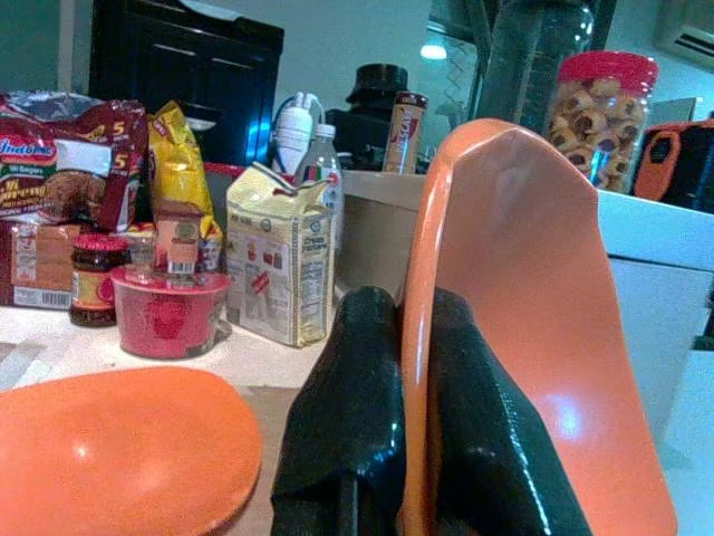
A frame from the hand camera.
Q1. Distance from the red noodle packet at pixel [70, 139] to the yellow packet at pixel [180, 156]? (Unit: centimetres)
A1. 12.0 cm

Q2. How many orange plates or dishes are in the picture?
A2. There are two orange plates or dishes.

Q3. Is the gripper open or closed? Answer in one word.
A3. Closed

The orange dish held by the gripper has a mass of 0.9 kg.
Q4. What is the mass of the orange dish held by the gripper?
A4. 0.9 kg

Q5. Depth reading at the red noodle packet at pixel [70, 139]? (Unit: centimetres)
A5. 52.1 cm

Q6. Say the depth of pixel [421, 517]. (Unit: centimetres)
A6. 6.2 cm

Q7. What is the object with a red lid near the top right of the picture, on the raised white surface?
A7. It is a clear jar filled with small round brown and cream snacks.

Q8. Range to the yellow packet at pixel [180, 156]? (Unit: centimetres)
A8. 57.1 cm

